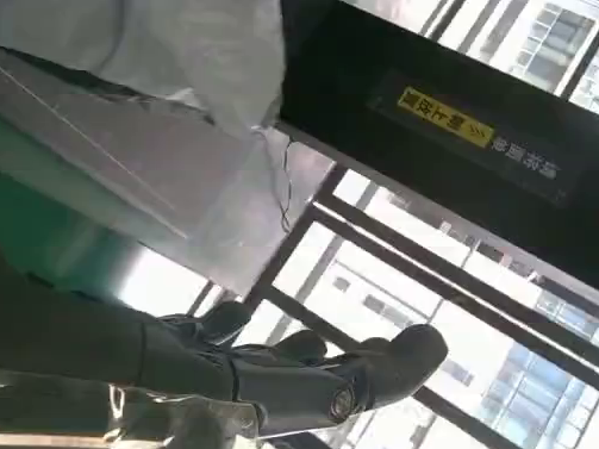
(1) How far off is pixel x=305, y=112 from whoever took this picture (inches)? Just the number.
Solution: 19.0
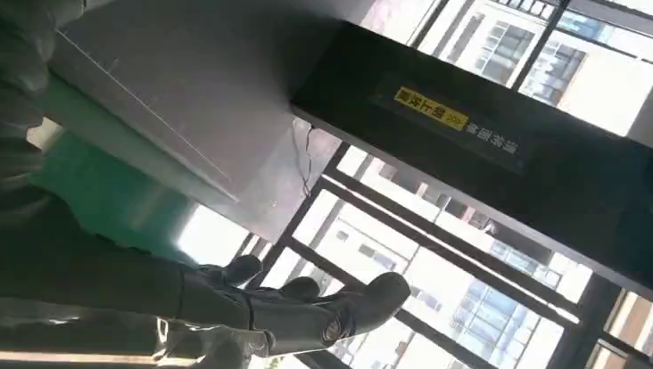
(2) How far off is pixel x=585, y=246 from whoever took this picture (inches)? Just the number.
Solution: 15.6
